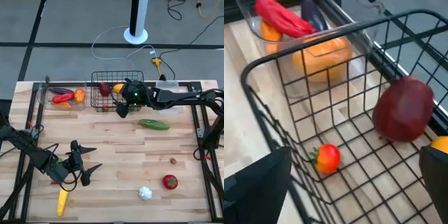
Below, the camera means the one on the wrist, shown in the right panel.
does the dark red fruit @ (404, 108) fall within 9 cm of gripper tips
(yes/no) No.
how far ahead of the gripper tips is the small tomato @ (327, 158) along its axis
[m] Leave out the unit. 0.117
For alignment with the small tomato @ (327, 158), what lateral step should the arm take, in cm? left: 2.4
